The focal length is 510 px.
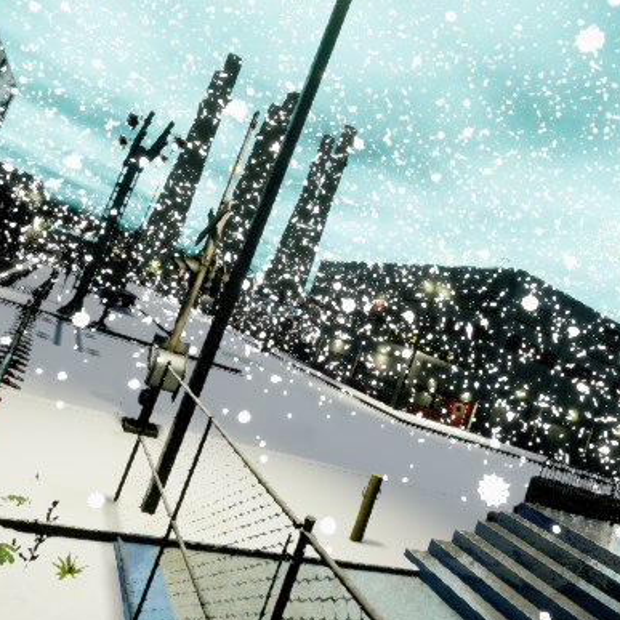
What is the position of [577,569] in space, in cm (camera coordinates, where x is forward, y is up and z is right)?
(834, -430, 447)

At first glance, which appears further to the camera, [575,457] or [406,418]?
[575,457]

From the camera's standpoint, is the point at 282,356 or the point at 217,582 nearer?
the point at 217,582

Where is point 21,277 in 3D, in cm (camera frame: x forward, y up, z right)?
(3810, 232, -2040)

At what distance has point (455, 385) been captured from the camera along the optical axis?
4233 centimetres

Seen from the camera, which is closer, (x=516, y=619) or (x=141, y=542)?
(x=141, y=542)

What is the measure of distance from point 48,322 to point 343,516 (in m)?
17.4

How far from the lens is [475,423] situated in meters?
43.4

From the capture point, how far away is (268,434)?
641 inches

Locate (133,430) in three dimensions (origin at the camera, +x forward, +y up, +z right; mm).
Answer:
(10718, -2424, -3505)

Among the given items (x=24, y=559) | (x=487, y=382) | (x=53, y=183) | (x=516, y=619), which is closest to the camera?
(x=24, y=559)

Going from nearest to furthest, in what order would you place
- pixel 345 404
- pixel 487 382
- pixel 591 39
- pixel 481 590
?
pixel 591 39 < pixel 481 590 < pixel 345 404 < pixel 487 382

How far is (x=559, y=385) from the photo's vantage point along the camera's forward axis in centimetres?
4763

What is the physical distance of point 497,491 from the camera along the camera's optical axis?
3.03 metres

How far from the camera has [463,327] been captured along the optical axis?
158ft

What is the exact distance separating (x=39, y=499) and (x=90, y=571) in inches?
55.9

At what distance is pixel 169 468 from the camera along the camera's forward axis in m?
7.40

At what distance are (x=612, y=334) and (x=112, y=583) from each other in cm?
5347

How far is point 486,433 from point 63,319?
116 feet

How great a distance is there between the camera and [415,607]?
7503 millimetres

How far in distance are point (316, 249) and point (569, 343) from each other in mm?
44414

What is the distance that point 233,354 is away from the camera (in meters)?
39.9

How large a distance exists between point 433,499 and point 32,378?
35.3ft
